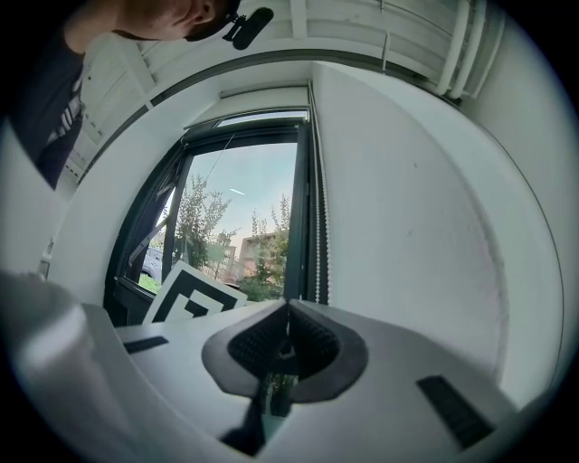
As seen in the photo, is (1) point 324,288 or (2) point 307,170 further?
(2) point 307,170

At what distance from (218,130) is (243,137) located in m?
0.15

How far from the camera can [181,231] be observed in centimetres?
55.6

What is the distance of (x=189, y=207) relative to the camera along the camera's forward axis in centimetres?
57.6

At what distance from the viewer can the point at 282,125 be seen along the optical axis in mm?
516

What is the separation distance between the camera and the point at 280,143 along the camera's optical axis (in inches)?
23.14

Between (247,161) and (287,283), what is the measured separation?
60.1 centimetres

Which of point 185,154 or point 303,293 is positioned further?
point 185,154

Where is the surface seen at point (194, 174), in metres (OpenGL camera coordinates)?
(-0.517, 0.319, -0.609)

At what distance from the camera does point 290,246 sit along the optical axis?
298 millimetres

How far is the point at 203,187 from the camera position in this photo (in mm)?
592

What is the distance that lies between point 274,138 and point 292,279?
62.3cm

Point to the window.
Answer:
(235, 227)

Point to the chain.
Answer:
[317, 236]

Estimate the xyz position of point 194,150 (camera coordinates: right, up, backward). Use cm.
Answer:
(-54.4, 46.9, -60.5)

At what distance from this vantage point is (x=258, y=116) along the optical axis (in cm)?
55.3

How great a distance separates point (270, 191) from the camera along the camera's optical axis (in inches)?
22.07

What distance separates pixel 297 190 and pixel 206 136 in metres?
0.63
